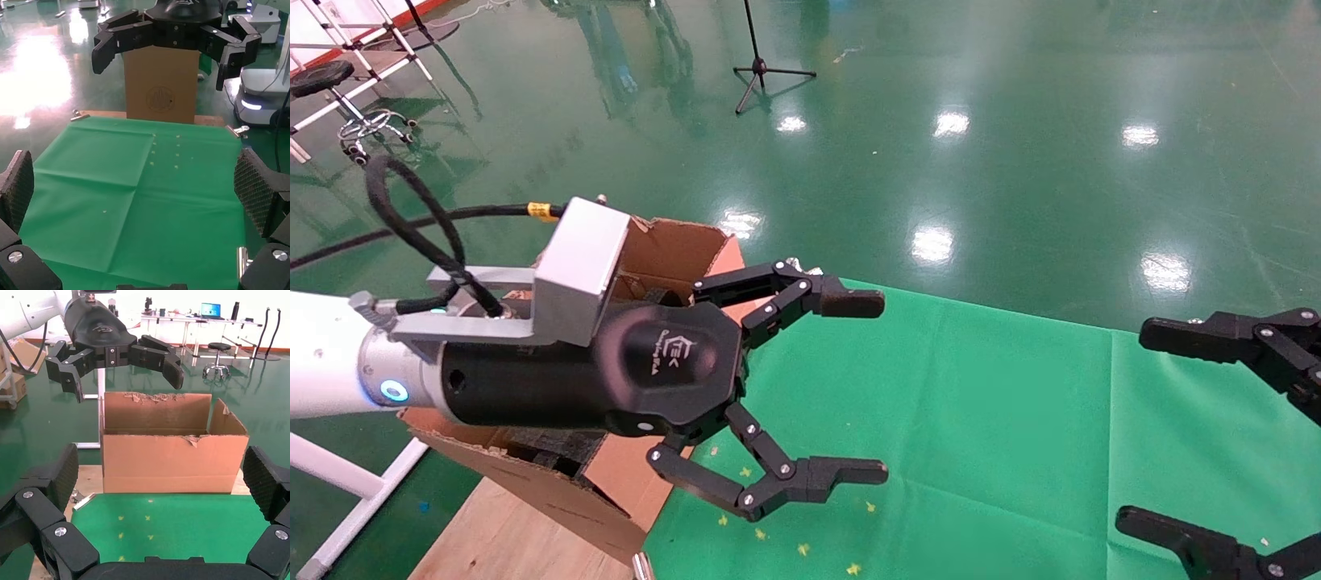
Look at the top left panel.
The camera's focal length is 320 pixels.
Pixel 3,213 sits 11.3 centimeters from the camera.
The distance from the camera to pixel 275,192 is 12.2 centimeters.
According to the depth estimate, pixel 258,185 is 13.6 centimeters from the camera.
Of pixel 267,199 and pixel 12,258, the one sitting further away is pixel 267,199.
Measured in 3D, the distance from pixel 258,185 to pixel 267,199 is 0.9 centimeters.
